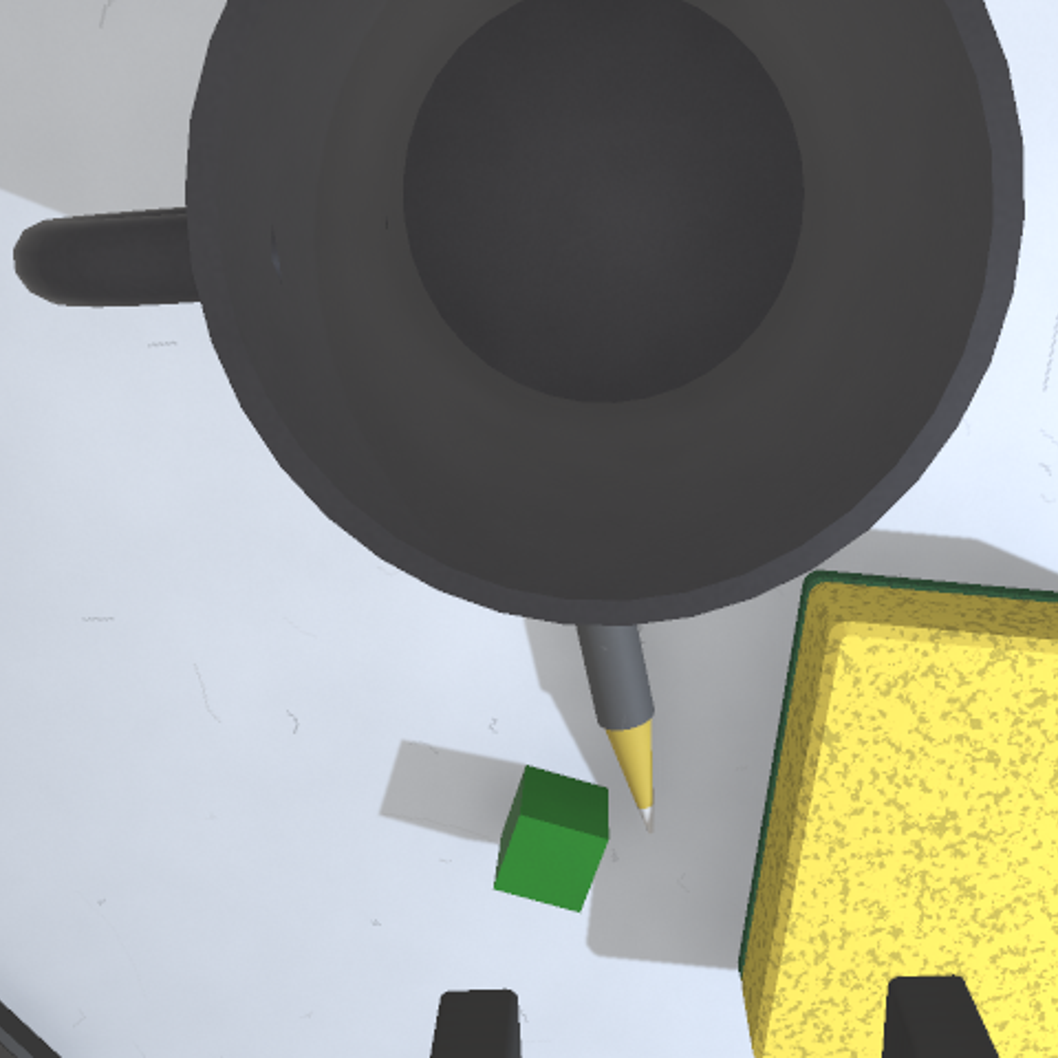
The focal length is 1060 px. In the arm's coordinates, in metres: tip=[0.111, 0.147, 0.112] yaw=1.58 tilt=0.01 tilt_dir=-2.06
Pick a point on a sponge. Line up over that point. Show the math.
Sponge: at (948, 807)
Spot straight below the gripper: (653, 612)
Gap right in the picture ≈ 0.057 m
Gap up in the picture ≈ -0.031 m
Picture right, in the arm's axes = (cos(yaw), sin(yaw)) = (cos(1.58), sin(1.58)) = (-0.009, 1.000)
Picture up, in the arm's axes = (-sin(yaw), cos(yaw)) = (-1.000, -0.009)
Move = gap right × picture right + gap up × picture up = 0.057 × (-0.009, 1.000) + (-0.031) × (-1.000, -0.009) = (0.030, 0.057) m
New position = tip + move = (0.111, 0.147) + (0.030, 0.057) = (0.141, 0.204) m
Distance to move = √(0.030² + 0.057²) = 0.064 m
Lined up before moving (within 0.02 m)? 0.064 ≥ 0.02, so no
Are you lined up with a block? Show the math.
Block: at (552, 838)
Spot straight below the gripper: (653, 612)
Gap right in the picture ≈ -0.023 m
Gap up in the picture ≈ -0.043 m
Picture right, in the arm's axes = (cos(yaw), sin(yaw)) = (cos(1.58), sin(1.58)) = (-0.009, 1.000)
Picture up, in the arm's axes = (-sin(yaw), cos(yaw)) = (-1.000, -0.009)
Move = gap right × picture right + gap up × picture up = -0.023 × (-0.009, 1.000) + (-0.043) × (-1.000, -0.009) = (0.043, -0.023) m
New position = tip + move = (0.111, 0.147) + (0.043, -0.023) = (0.154, 0.124) m
Distance to move = √(0.043² + (-0.023)²) = 0.049 m
Lined up (within 0.02 m)? 0.049 ≥ 0.02, so no
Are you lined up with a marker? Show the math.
Marker: at (622, 704)
Spot straight below the gripper: (653, 612)
Gap right in the picture ≈ -0.007 m
Gap up in the picture ≈ -0.015 m
Picture right, in the arm's axes = (cos(yaw), sin(yaw)) = (cos(1.58), sin(1.58)) = (-0.009, 1.000)
Picture up, in the arm's axes = (-sin(yaw), cos(yaw)) = (-1.000, -0.009)
Move = gap right × picture right + gap up × picture up = -0.007 × (-0.009, 1.000) + (-0.015) × (-1.000, -0.009) = (0.015, -0.007) m
New position = tip + move = (0.111, 0.147) + (0.015, -0.007) = (0.126, 0.140) m
Distance to move = √(0.015² + (-0.007)²) = 0.017 m
Lined up (within 0.02 m)? 0.017 < 0.02, so yes
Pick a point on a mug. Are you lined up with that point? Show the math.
Mug: at (587, 276)
Spot straight below the gripper: (653, 612)
Gap right in the picture ≈ -0.012 m
Gap up in the picture ≈ 0.072 m
Picture right, in the arm's axes = (cos(yaw), sin(yaw)) = (cos(1.58), sin(1.58)) = (-0.009, 1.000)
Picture up, in the arm's axes = (-sin(yaw), cos(yaw)) = (-1.000, -0.009)
Move = gap right × picture right + gap up × picture up = -0.012 × (-0.009, 1.000) + 0.072 × (-1.000, -0.009) = (-0.072, -0.013) m
New position = tip + move = (0.111, 0.147) + (-0.072, -0.013) = (0.039, 0.134) m
Distance to move = √((-0.072)² + (-0.013)²) = 0.073 m
Lined up (within 0.02 m)? 0.073 ≥ 0.02, so no
